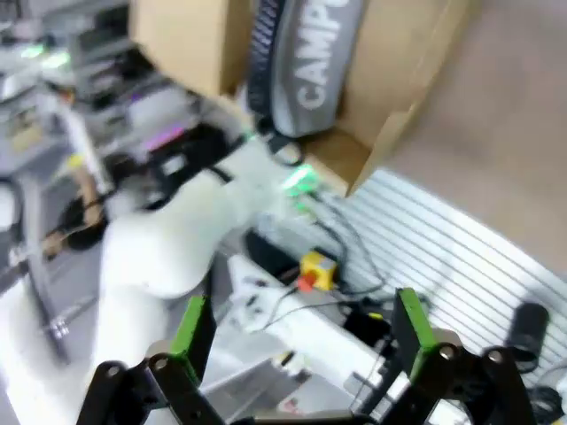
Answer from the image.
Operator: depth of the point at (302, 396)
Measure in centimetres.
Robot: 89.6cm.
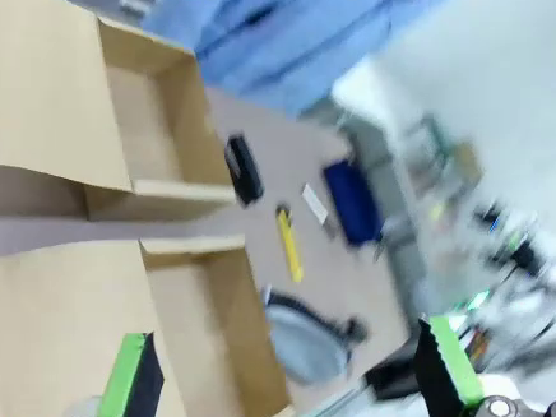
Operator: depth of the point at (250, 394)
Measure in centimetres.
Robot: 57.8cm.
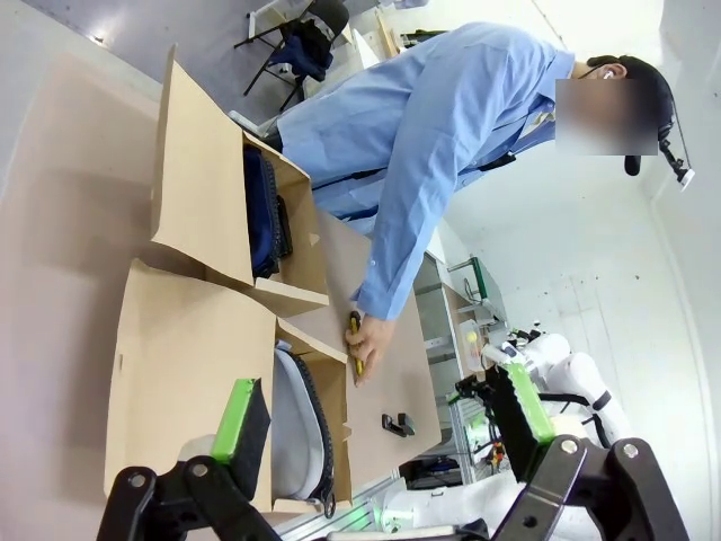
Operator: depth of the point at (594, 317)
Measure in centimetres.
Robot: 290.0cm.
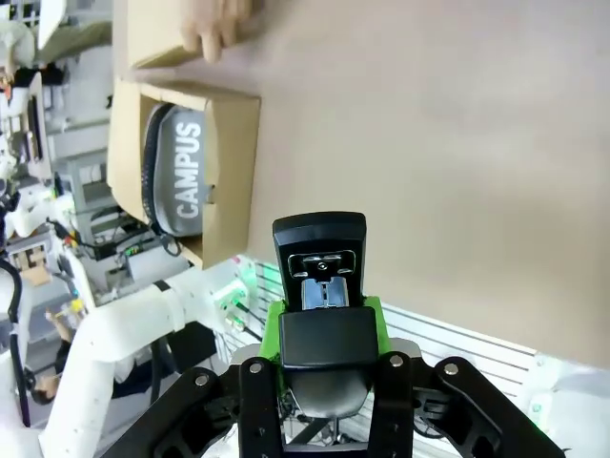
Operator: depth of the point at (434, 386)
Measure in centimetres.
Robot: 9.3cm.
